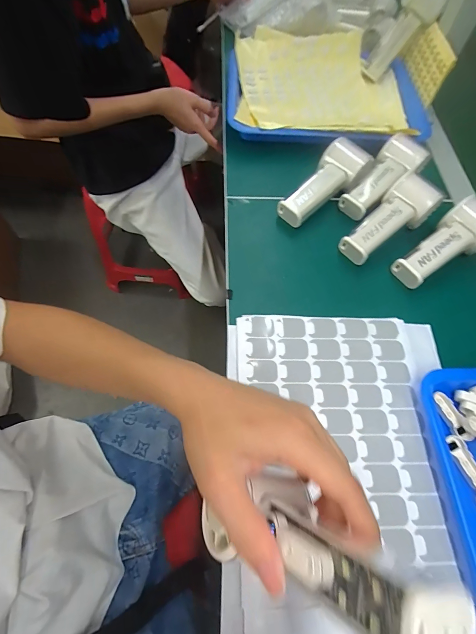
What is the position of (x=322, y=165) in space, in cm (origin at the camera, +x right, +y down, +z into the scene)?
(12.1, -21.7, 44.9)

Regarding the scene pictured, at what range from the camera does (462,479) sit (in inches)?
11.90

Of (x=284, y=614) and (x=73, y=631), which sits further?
(x=73, y=631)

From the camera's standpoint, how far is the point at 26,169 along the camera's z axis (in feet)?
3.596

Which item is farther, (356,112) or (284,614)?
(356,112)

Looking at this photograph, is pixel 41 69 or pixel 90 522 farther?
pixel 41 69

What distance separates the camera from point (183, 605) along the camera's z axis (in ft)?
1.335

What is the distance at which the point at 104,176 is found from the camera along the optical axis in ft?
3.634

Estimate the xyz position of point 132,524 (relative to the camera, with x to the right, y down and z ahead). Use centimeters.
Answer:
(-14.3, 28.1, 42.7)

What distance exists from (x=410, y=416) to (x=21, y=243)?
5.132 feet

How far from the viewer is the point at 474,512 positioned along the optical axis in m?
0.292

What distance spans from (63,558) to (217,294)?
1.998 feet

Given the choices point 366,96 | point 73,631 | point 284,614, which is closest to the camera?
point 284,614

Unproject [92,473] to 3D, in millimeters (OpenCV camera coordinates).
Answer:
(-192, 207, 416)

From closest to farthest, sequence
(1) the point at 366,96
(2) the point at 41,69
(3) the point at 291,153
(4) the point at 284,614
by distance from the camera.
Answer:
(4) the point at 284,614 < (3) the point at 291,153 < (1) the point at 366,96 < (2) the point at 41,69

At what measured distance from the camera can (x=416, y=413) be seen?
0.329m

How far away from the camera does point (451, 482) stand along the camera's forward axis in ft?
0.991

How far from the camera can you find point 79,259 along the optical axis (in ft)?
4.621

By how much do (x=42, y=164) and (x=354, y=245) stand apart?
1137mm

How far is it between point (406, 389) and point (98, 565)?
0.412 meters

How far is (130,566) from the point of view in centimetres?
41.0

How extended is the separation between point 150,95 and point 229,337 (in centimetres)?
50.1

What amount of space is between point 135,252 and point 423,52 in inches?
44.81
